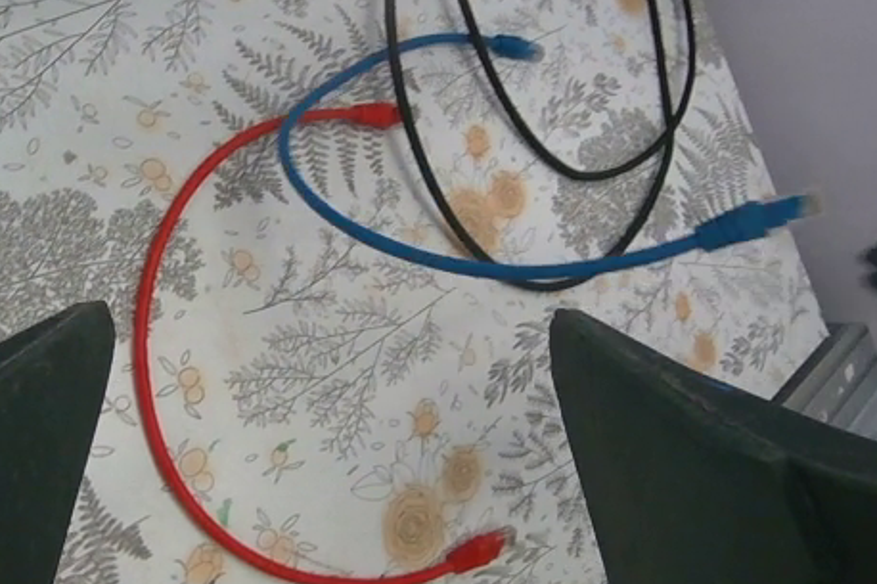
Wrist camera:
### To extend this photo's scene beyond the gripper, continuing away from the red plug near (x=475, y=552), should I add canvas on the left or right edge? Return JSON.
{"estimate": "left"}

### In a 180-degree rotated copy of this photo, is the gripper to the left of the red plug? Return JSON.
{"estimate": "no"}

